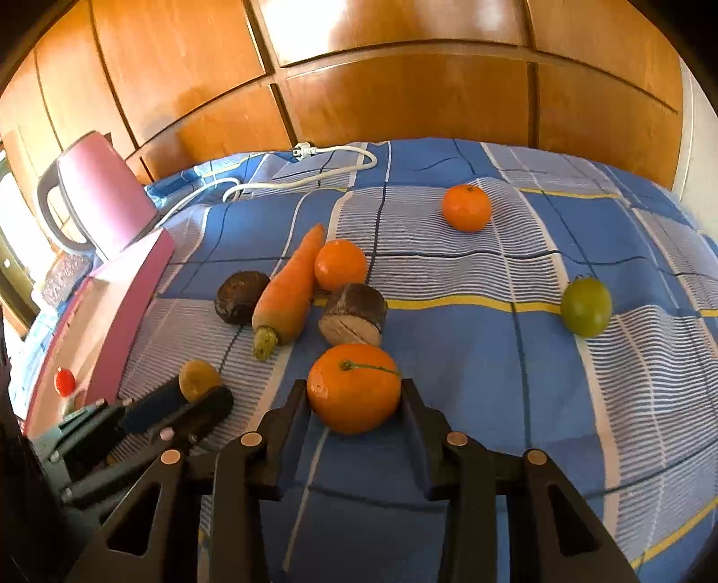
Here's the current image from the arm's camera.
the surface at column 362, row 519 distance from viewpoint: 88 millimetres
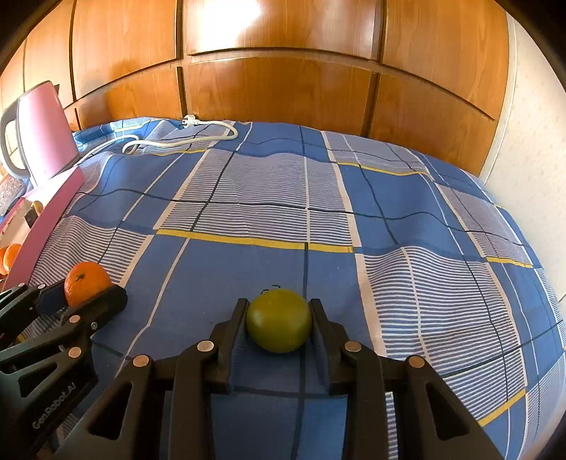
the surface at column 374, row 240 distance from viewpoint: 174 millimetres
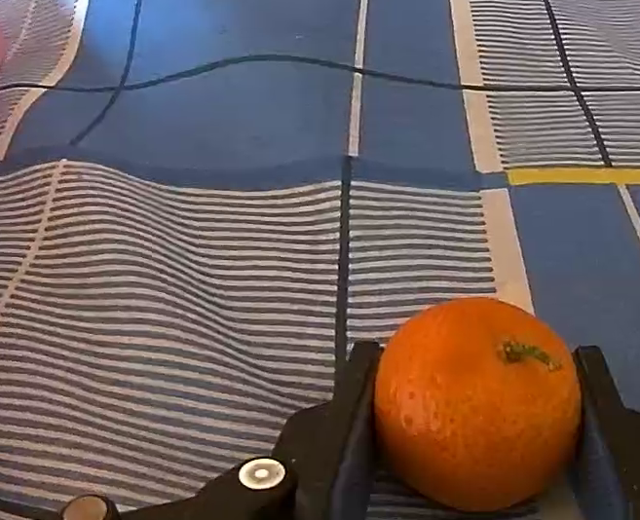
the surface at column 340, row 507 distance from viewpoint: 80 millimetres
